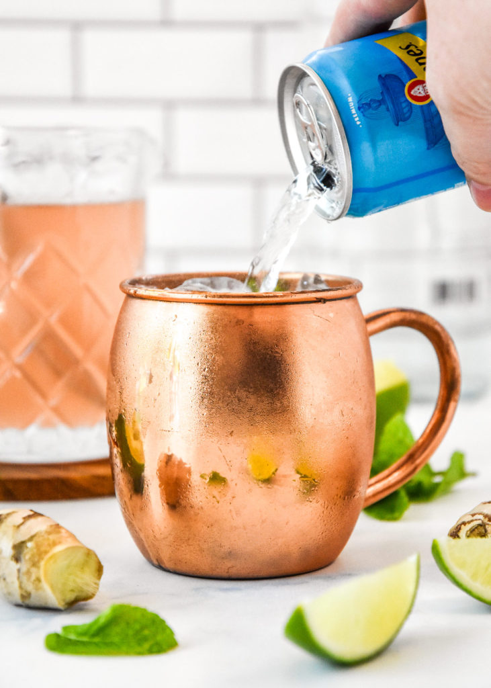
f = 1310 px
Operator: Any idea how wide the copper mug at (253,422) is?
Robot: About 11.7 cm.
Operator: Any idea how wide the lime slice at (357,615) is?
Robot: About 2.2 cm.
Operator: Any idea how wide the blue soda can at (368,123) is?
Robot: About 5.9 cm.
Operator: Figure out the length of the copper mug rim at (279,296).
Robot: About 7.9 cm.
Operator: Which one is closer to the lens, the blue soda can at (368,123) or the lime slice at (357,615), in this image?
Robot: The lime slice.
